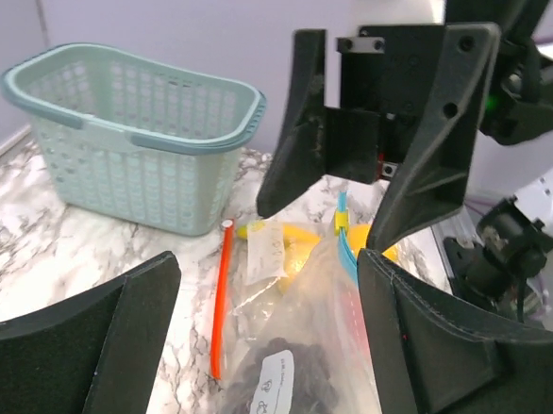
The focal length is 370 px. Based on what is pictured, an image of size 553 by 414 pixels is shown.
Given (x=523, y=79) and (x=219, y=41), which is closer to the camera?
(x=523, y=79)

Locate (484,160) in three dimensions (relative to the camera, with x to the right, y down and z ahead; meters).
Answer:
(0.432, -0.096, 0.754)

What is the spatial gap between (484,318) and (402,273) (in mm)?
34

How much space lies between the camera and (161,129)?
61.2 centimetres

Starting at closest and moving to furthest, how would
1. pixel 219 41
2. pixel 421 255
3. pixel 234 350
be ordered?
1. pixel 234 350
2. pixel 421 255
3. pixel 219 41

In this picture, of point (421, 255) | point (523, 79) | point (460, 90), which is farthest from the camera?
point (421, 255)

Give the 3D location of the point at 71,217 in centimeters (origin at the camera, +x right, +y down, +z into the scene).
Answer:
(-28.4, 1.5, 51.5)

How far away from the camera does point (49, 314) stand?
0.08 m

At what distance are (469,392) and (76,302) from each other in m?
0.09

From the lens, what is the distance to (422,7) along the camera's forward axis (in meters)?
0.21

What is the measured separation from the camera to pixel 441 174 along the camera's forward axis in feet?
0.67

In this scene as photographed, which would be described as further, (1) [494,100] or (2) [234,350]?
(2) [234,350]

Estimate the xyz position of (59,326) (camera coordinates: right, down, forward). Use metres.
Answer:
(-0.043, 0.024, 0.074)

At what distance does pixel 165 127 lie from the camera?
1.996 feet

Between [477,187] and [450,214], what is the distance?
67.2 centimetres

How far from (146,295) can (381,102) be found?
0.597ft

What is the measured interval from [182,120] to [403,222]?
0.48m

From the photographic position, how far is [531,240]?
44.5 cm

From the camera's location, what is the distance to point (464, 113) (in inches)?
7.60

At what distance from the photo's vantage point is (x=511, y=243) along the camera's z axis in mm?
460

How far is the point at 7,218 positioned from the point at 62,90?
0.19 m

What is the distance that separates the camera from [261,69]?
67.8 cm
